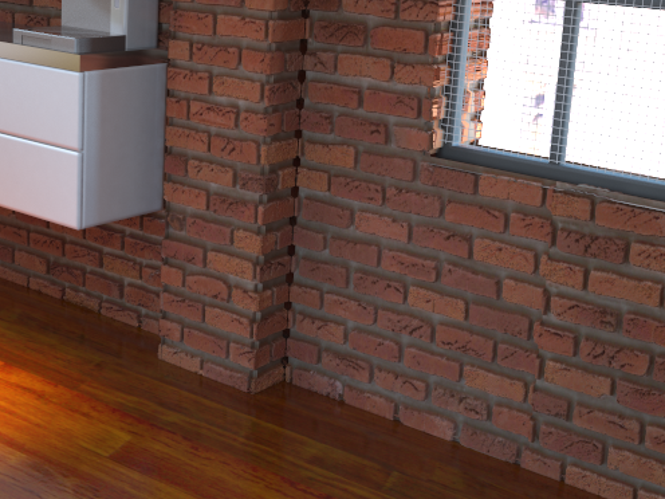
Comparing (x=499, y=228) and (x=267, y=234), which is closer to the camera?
(x=499, y=228)

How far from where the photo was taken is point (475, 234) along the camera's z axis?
2.84 metres

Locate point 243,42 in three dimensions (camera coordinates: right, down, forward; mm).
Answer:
(-227, -527, 2968)

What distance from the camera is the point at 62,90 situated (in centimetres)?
309

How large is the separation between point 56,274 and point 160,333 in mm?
609

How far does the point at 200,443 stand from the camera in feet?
9.41

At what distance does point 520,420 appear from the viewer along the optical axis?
2859 millimetres

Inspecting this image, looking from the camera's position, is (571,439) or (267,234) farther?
(267,234)

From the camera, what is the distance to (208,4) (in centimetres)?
301

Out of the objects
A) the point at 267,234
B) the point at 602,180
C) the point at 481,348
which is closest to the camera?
the point at 602,180

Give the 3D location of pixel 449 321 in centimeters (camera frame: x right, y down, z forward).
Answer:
(28, 17, 293)

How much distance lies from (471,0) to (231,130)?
0.70 m

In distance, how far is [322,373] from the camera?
321 centimetres

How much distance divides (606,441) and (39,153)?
5.38 ft

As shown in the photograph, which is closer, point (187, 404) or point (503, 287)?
point (503, 287)

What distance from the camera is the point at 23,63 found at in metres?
3.16

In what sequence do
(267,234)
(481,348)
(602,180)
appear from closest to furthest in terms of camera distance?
(602,180)
(481,348)
(267,234)

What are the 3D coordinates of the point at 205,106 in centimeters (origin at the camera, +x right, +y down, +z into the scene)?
(-33, -38, 307)

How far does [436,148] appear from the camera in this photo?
289cm

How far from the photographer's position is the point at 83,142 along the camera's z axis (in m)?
3.10

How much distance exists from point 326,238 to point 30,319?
105cm

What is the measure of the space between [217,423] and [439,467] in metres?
0.56

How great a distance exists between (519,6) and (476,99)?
4.05 m
